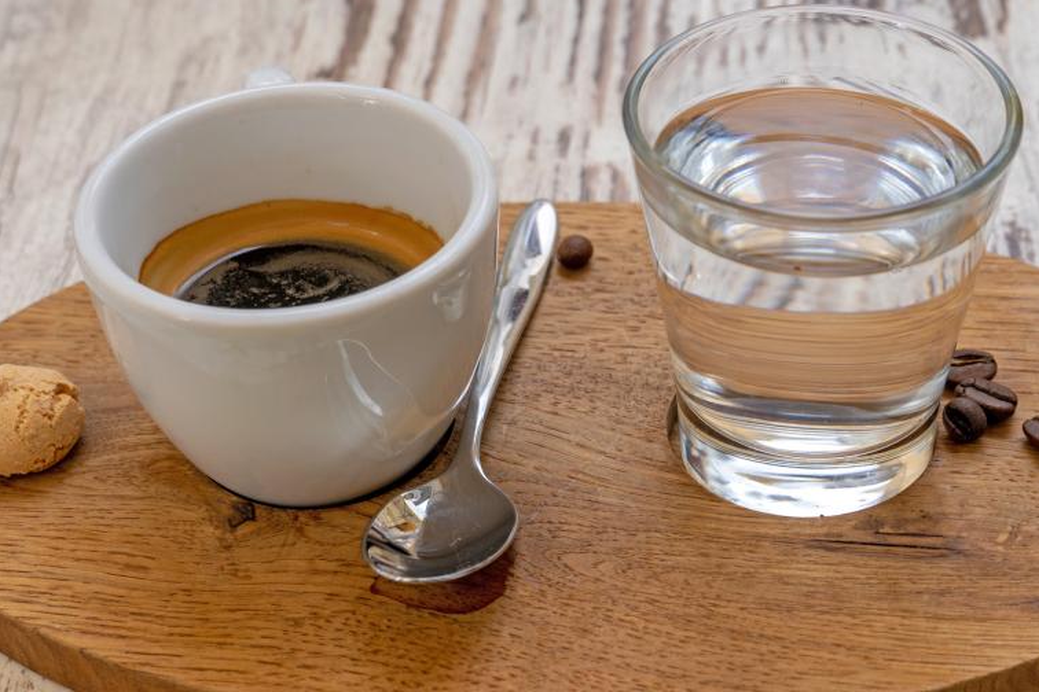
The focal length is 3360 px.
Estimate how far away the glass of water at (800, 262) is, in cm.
56.2
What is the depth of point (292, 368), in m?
0.554
